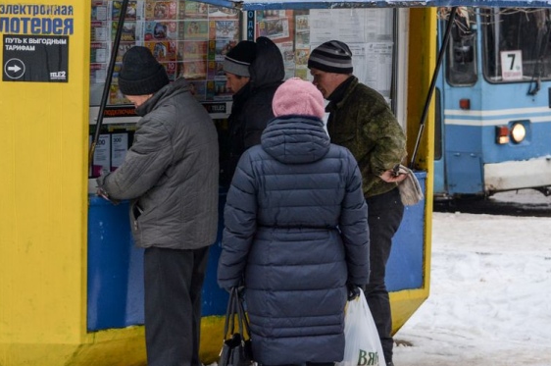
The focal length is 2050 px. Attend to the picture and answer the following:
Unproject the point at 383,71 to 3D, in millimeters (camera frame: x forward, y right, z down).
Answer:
(10957, 580, -598)

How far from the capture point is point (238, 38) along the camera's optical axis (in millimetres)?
10272

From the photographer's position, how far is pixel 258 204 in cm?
821

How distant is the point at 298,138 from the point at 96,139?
4.43 feet

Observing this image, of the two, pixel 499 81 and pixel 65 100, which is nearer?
pixel 65 100

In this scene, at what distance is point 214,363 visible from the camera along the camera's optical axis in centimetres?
1039

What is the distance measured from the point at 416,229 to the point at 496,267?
11.4 feet

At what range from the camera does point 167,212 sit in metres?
8.96

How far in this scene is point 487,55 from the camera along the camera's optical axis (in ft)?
62.2

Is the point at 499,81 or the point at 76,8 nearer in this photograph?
the point at 76,8

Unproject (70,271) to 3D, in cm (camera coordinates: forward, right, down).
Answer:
(914, -92, 39)

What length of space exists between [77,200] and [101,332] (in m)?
0.67

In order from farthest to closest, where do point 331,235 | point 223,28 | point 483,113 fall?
point 483,113 > point 223,28 > point 331,235

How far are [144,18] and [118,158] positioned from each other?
0.68 metres

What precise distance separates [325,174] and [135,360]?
1.98 meters

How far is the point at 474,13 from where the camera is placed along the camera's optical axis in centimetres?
1758

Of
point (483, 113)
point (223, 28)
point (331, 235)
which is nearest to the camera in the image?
point (331, 235)

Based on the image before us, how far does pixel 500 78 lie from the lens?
62.2 feet

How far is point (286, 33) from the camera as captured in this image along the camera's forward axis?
10574 millimetres

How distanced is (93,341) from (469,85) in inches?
399

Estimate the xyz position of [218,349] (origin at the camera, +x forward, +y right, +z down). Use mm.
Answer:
(10322, -289, 839)

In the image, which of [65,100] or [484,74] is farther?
[484,74]

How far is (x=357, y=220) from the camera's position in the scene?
8322 millimetres
